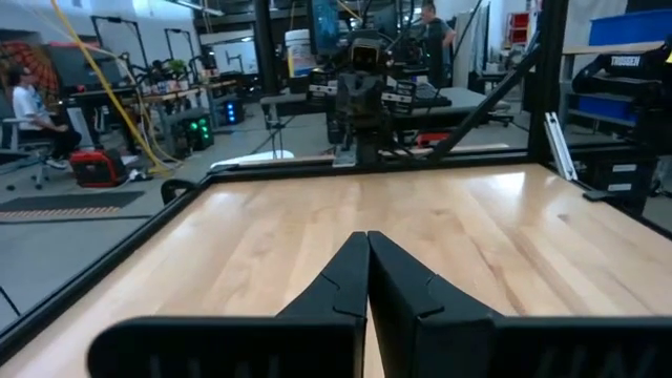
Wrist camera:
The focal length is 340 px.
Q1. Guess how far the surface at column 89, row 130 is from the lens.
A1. Depth: 3.993 meters.

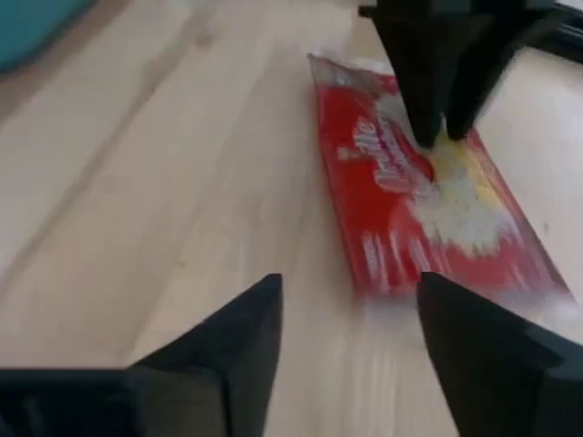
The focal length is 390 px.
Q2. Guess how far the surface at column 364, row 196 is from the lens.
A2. Depth: 0.179 meters.

